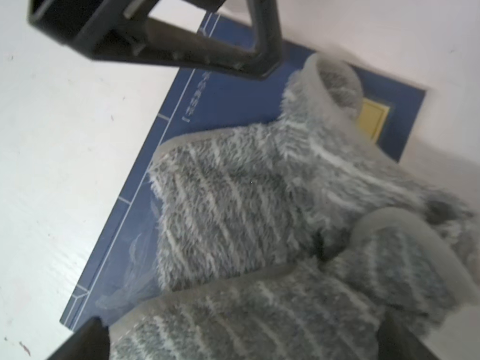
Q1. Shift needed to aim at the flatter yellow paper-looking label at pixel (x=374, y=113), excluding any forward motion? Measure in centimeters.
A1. right by 7.8 cm, then up by 2.6 cm

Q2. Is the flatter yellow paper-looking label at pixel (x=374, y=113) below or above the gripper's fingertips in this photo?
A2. above

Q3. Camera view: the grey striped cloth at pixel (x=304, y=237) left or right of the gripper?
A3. right

